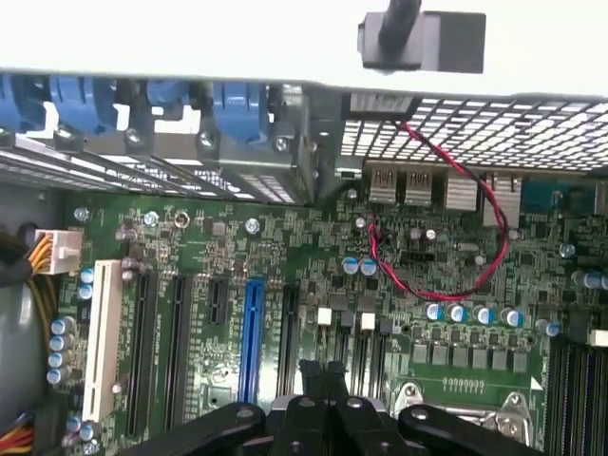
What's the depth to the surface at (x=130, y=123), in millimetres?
101 millimetres from the camera.
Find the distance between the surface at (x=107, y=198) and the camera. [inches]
Around 8.4 inches.
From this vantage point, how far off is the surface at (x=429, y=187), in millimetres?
188 millimetres, roughly.
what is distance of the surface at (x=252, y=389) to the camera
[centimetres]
It's 20.2 centimetres away.
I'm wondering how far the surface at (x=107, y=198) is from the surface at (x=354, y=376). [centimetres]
Around 17.2 centimetres.
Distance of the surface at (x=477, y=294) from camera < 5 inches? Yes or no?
no
